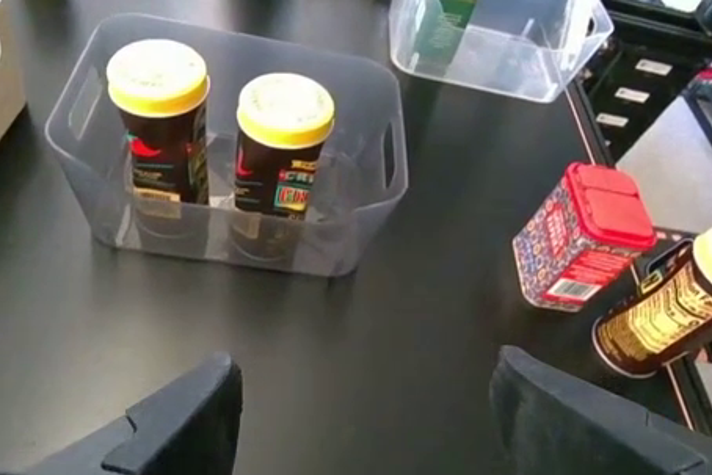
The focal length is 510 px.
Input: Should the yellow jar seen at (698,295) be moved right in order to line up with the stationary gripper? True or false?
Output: false
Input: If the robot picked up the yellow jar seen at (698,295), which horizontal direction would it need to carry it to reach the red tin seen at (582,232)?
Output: left
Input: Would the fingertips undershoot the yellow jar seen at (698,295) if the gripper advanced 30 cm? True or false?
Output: false
